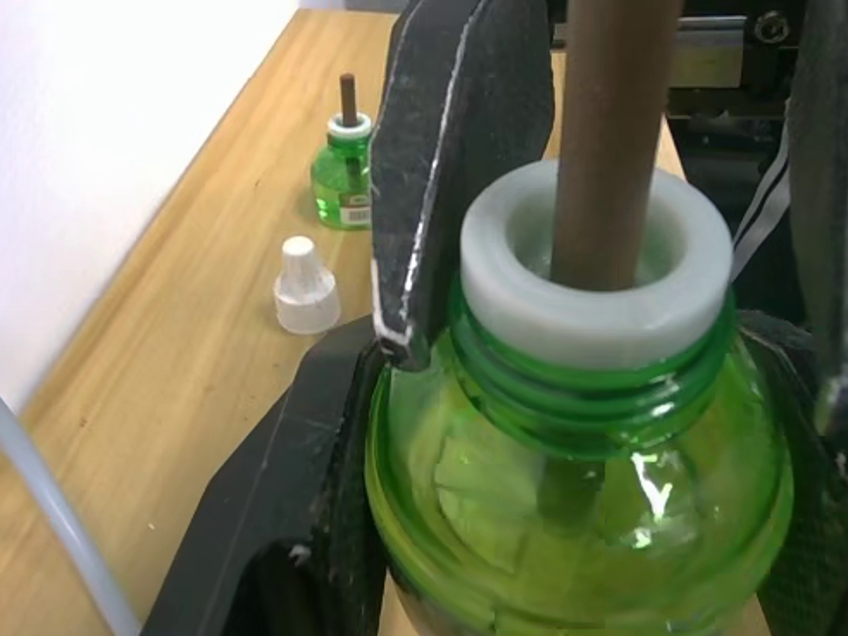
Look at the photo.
Q1. Suppose a bug flipped the camera feed horizontally. Would the bottle near (581, 481) then show up to the right or left of the small white cap near (305, 292)?
[a] right [b] left
A1. b

Q2. Starting from the centre of the picture, which direction leads toward the bottle near (581, 481), left or right?
[a] left [b] right
A2. b

Q3. Of the small white cap near (305, 292) and the bottle near (581, 481), is the bottle near (581, 481) the one that isn't nearer the camera?
[a] yes [b] no
A3. b

